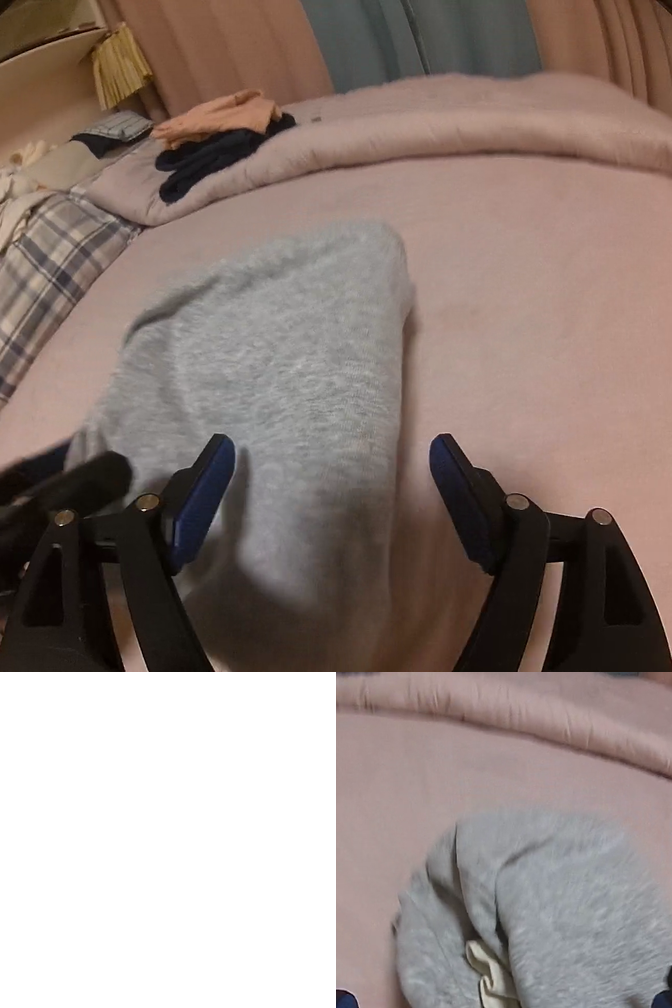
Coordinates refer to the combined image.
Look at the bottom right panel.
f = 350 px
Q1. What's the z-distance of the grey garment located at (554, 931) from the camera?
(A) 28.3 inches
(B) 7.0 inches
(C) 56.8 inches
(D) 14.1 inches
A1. B

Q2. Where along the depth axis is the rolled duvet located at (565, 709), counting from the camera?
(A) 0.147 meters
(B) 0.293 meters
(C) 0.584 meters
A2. C

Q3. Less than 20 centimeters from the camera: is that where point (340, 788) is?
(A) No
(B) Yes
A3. A

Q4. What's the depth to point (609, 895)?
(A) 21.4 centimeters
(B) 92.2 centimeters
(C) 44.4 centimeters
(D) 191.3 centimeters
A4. A

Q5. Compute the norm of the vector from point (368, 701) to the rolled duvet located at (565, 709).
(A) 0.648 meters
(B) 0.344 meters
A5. B

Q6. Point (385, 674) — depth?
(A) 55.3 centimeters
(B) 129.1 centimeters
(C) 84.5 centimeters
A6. A

